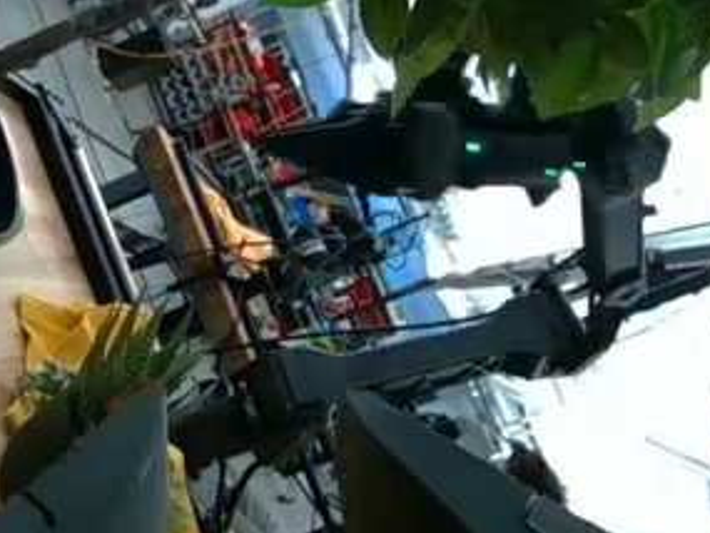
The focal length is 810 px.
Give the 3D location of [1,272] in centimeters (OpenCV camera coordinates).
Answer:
(-24.7, 0.4, 53.2)

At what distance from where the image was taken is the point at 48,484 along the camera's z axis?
0.072m

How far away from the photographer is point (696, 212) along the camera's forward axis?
336.0cm

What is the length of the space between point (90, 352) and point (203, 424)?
346mm

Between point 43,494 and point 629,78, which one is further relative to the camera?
point 629,78

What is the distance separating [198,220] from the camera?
187.6 cm

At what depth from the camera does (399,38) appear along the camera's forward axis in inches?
10.88

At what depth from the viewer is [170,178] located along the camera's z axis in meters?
1.855

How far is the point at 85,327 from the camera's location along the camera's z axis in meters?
0.584

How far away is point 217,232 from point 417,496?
191.8 cm

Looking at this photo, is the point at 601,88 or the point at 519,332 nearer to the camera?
the point at 601,88

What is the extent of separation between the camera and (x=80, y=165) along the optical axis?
799 millimetres

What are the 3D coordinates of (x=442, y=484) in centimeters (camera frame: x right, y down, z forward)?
(0.8, 2.1, 8.0)

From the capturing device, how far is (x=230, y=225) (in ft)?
7.231

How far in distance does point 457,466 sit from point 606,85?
234 mm

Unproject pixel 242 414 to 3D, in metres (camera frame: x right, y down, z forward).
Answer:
(-0.106, 0.138, 0.745)

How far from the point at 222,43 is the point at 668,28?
173.25 inches

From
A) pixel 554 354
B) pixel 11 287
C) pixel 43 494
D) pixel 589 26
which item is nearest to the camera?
pixel 43 494

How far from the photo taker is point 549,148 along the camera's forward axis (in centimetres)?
53.0

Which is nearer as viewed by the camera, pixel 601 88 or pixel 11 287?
pixel 601 88

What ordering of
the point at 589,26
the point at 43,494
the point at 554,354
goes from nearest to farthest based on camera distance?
the point at 43,494 → the point at 589,26 → the point at 554,354

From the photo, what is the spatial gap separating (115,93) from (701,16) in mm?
5057
